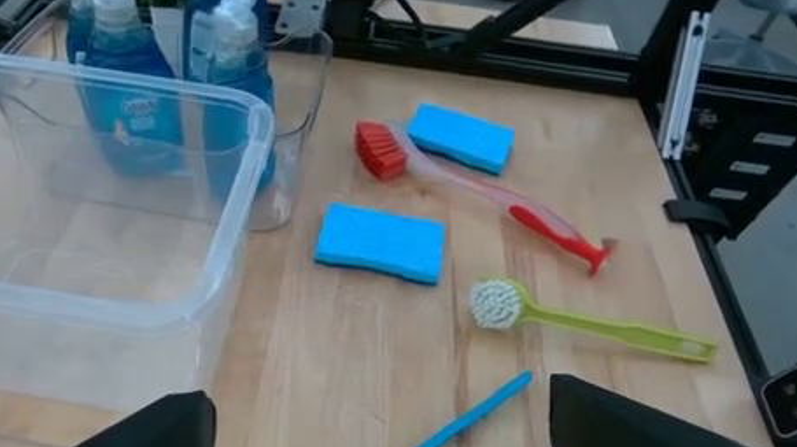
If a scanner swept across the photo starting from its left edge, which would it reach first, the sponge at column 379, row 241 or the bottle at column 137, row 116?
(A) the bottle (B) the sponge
(A) the bottle

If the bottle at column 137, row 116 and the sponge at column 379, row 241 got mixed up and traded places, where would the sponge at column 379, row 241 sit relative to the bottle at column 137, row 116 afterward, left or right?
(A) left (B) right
(A) left

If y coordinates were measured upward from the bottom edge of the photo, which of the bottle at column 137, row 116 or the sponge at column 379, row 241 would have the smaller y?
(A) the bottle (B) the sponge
(B) the sponge

